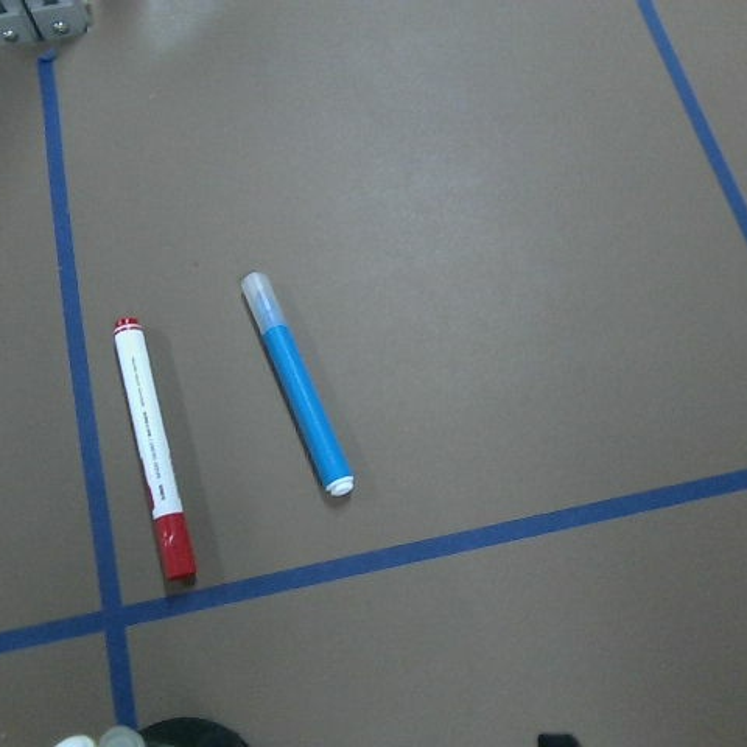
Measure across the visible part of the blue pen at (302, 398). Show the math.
Actual span ≈ 13.4 cm
Endpoints: (249, 274), (343, 494)
Span in the image = sqrt((343 - 249)^2 + (494 - 274)^2) = 239 px
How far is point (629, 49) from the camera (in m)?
0.467
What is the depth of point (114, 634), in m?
0.351
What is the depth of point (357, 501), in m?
0.371
